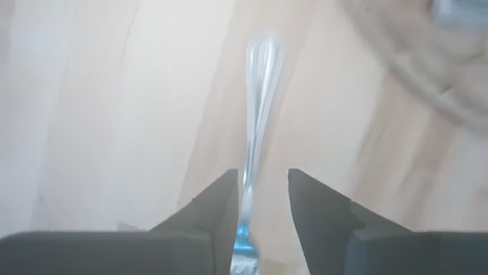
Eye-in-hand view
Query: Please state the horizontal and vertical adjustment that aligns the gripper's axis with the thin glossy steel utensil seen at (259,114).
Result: 0.1 centimeters to the left / 1.8 centimeters up.
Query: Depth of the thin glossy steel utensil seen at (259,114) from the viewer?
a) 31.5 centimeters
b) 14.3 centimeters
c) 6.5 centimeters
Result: b) 14.3 centimeters
